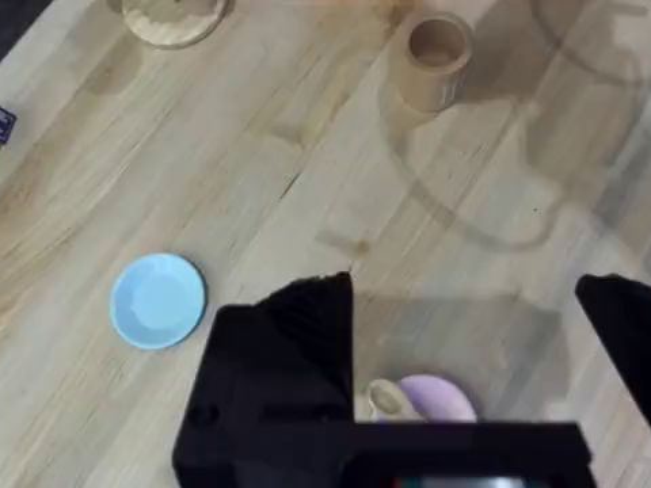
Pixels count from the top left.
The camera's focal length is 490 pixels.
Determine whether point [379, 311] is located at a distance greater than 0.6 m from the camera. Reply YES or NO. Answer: NO
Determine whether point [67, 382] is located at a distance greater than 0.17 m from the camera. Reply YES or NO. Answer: YES
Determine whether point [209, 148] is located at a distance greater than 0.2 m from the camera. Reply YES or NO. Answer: YES
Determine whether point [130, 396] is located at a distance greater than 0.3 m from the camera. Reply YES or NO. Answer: YES
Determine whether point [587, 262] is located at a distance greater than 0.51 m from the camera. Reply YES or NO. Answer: NO
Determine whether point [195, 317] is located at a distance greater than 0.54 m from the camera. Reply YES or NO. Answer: NO
